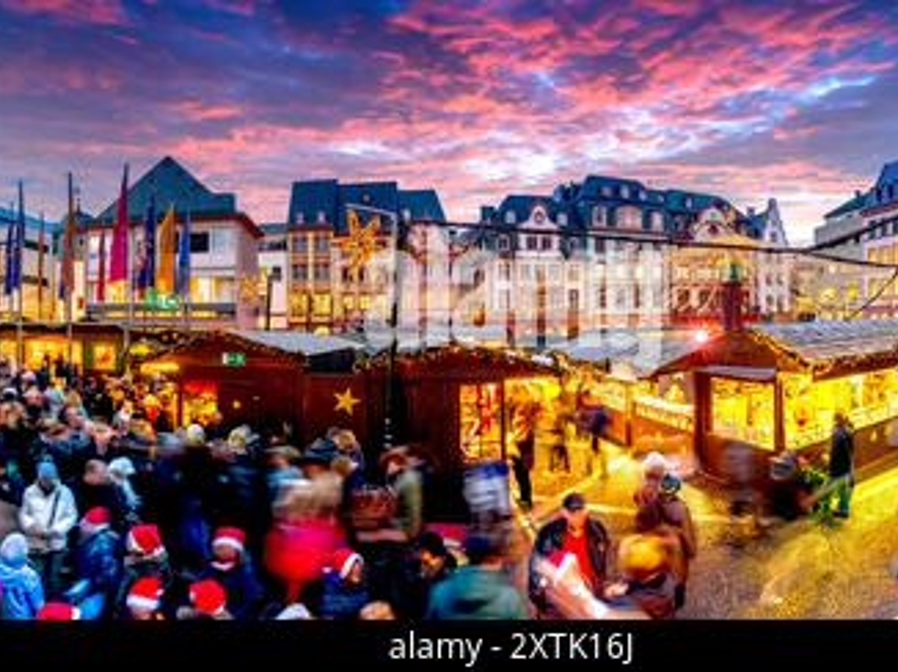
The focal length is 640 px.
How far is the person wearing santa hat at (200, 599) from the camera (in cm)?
282.6
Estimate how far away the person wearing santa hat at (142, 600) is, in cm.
291.4
